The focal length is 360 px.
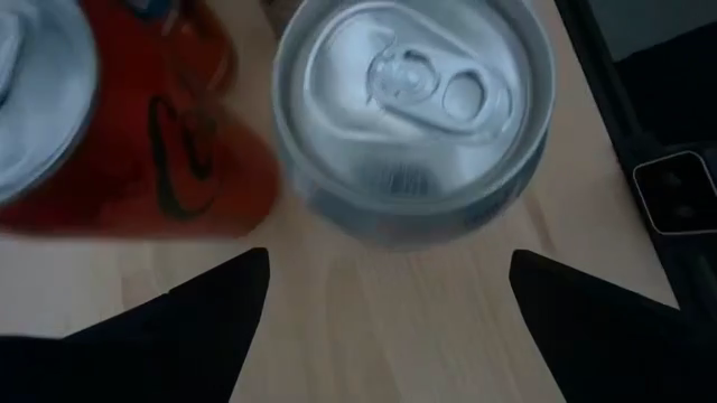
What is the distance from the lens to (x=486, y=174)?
0.255 ft

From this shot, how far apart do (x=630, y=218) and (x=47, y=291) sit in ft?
1.257

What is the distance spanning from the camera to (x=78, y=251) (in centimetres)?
24.6

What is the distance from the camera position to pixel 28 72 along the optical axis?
0.077 m

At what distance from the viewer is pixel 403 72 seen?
7.8cm

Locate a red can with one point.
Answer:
[169, 146]

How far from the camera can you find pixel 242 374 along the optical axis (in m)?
0.184

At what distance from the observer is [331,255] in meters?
0.189

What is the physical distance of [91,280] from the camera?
24.3cm

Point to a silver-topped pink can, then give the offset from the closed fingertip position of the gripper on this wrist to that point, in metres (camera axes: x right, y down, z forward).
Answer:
(413, 101), offset (0.001, -0.041, -0.032)

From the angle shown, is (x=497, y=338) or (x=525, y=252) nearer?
(x=525, y=252)

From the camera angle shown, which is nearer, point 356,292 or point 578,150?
point 356,292

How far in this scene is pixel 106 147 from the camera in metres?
0.081

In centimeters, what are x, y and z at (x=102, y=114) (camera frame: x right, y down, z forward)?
(-5.6, -2.0, 7.8)

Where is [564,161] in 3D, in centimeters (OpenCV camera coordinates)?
(12.8, -2.7, 22.7)

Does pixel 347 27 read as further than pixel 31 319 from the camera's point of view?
No

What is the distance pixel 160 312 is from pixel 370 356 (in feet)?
0.442

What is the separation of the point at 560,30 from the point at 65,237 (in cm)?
27.9
